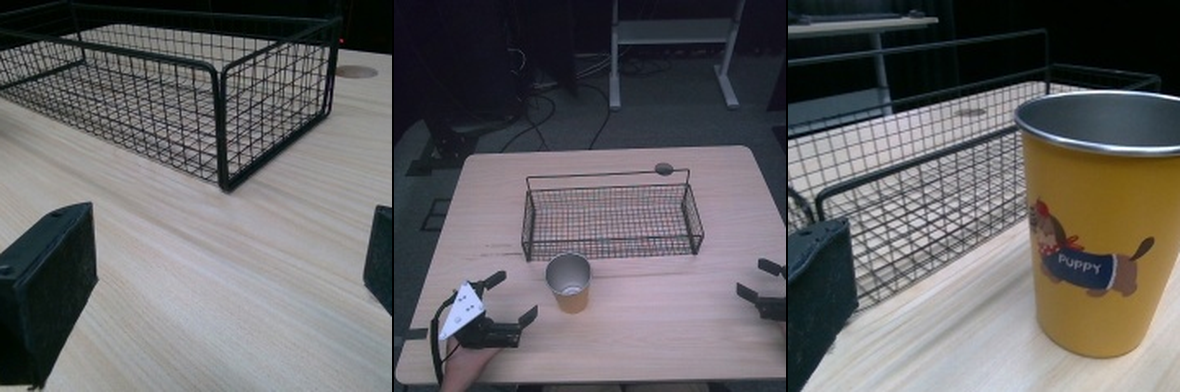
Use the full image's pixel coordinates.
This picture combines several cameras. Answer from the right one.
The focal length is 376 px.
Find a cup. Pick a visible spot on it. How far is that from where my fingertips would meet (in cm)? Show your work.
Where the fingertips would meet: at (1029, 232), depth ≈ 11.4 cm
Cup: at (1120, 219), depth ≈ 13.4 cm
Ahead = object depth - fingertip depth = 13.4 - 11.4 = 2.0 cm
Right of the fingertips ≈ 3.5 cm
Down from the fingertips ≈ -0.3 cm
Distance = √(ahead² + right² + down²) = √(2.0² + 3.5² + (-0.3)²) = 4.0 cm
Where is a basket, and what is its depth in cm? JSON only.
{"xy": [908, 165], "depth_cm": 20.2}
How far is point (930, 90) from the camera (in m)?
2.707
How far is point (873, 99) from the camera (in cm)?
211.8
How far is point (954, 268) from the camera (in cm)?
24.8
